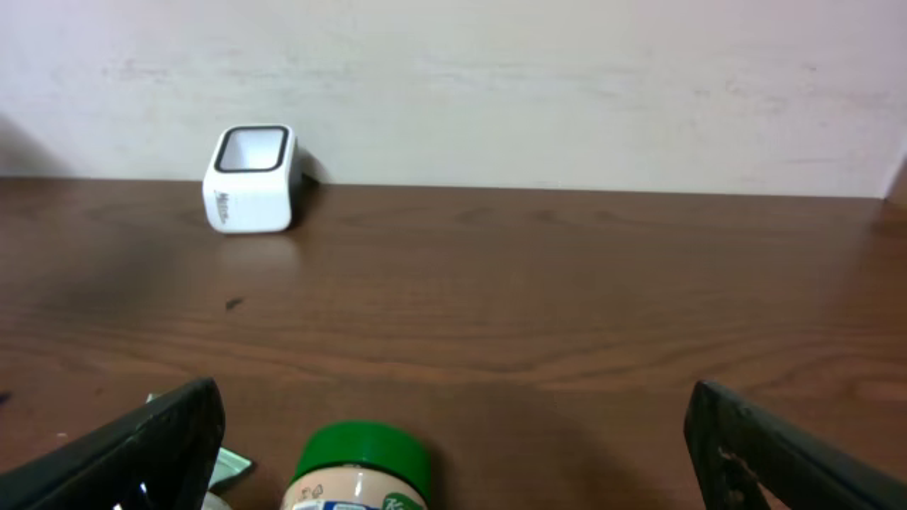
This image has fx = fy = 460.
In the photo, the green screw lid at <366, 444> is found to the left of the gripper.
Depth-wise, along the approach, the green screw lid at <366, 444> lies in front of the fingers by 8 cm.
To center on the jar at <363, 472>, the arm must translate left.
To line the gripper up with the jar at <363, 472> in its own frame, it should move 4 cm left and 9 cm down.
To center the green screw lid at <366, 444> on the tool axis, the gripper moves 4 cm left and 9 cm down.
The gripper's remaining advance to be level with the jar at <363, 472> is 7 cm.
